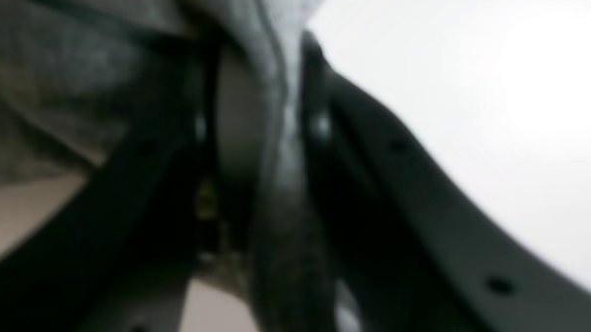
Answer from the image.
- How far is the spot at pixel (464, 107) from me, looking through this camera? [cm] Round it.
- about 13 cm
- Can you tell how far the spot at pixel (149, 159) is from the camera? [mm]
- about 80 mm
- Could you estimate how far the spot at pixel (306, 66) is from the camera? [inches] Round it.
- about 4 in
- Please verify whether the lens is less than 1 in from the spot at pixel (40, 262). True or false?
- false
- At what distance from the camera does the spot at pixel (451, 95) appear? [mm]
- about 128 mm
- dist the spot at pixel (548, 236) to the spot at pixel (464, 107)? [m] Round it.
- about 0.04 m
